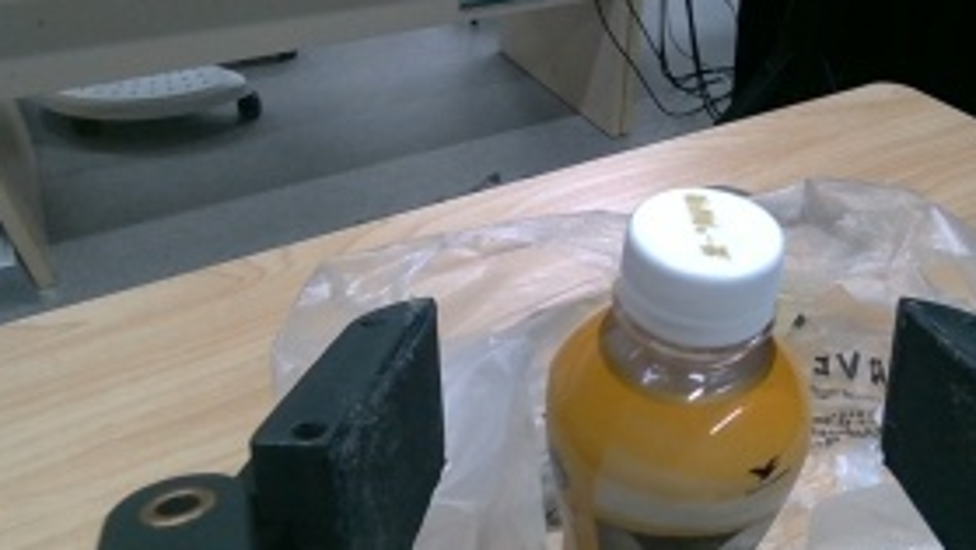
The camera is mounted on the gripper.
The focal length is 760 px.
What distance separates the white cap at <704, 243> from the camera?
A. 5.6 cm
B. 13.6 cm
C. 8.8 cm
B
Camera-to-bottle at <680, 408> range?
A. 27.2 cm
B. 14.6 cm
B
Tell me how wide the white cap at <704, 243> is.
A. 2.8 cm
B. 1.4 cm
A
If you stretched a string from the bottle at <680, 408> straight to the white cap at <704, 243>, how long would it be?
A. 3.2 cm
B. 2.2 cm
A
